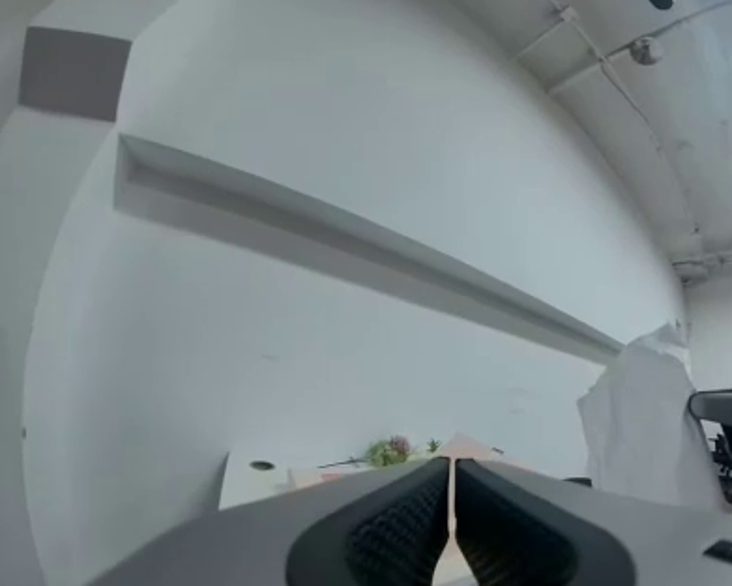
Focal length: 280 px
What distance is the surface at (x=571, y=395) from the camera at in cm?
129.1 centimeters
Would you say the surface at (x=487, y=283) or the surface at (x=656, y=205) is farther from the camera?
The surface at (x=656, y=205)
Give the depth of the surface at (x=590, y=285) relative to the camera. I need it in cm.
128.5 centimeters
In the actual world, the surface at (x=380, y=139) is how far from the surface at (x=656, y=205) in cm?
300.6 centimeters
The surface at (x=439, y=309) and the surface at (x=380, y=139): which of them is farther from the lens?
The surface at (x=439, y=309)
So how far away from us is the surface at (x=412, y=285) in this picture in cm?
103.8 centimeters
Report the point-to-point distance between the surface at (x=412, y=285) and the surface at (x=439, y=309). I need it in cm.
14.3 centimeters
